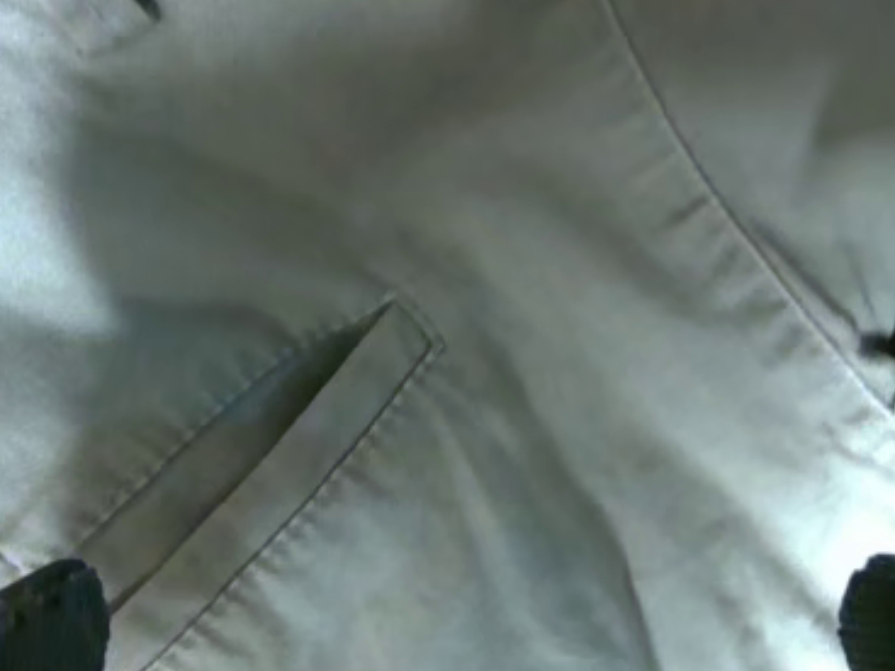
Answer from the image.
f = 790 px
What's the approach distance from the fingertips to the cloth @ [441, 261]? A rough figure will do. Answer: 3 inches
